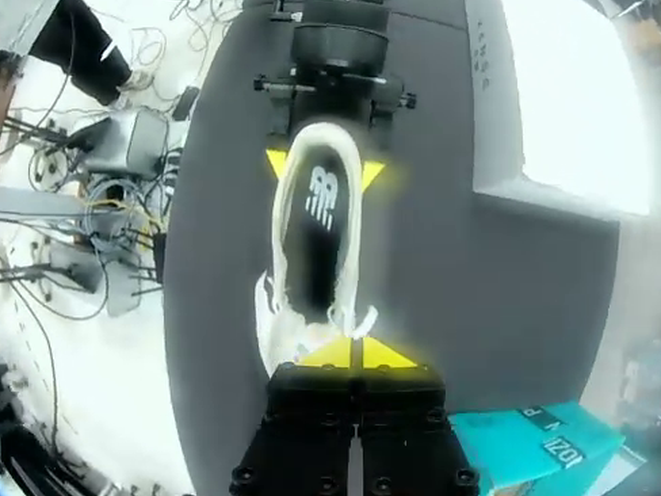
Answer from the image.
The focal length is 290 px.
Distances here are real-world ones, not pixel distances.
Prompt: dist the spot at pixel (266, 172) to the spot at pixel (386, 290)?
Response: 196 mm.

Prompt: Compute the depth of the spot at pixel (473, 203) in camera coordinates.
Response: 315 mm.

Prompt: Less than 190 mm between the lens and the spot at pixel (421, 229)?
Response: No.

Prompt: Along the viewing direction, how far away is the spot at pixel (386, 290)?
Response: 324 mm.

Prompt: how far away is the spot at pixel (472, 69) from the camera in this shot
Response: 302 mm.

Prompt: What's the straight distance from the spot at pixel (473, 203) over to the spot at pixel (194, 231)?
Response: 345 mm.

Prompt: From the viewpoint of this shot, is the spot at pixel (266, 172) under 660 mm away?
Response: Yes.

